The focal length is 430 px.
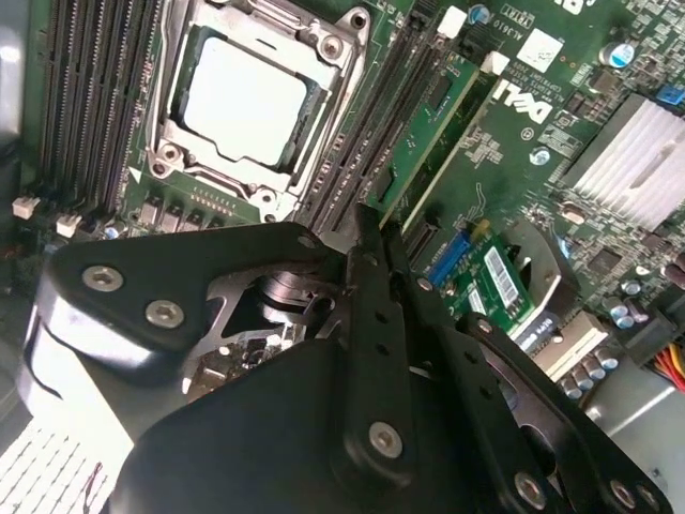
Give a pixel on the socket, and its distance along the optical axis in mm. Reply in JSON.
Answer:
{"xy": [247, 102], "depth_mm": 172}

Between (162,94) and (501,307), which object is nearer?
(501,307)

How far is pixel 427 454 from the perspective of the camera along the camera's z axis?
2.91 inches

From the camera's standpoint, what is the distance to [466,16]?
141mm

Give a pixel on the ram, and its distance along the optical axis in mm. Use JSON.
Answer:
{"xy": [428, 129], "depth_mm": 159}

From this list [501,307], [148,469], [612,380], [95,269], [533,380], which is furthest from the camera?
[612,380]

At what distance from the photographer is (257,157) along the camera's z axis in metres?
0.18

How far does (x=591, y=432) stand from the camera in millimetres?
95

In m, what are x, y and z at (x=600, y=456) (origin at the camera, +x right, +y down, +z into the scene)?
(0.054, 0.042, 0.088)

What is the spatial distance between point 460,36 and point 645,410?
0.668 feet

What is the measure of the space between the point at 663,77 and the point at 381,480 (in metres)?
0.19

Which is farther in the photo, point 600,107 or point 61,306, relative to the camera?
point 600,107

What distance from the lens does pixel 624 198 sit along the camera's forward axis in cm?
17.5

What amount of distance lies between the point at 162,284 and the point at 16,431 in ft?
0.58

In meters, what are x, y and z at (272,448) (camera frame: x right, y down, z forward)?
(-0.010, 0.029, 0.064)

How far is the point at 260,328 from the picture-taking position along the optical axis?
10.7 cm

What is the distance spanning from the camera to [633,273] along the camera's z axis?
8.16 inches

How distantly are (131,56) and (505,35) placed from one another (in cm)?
14.8

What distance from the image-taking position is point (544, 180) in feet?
0.61
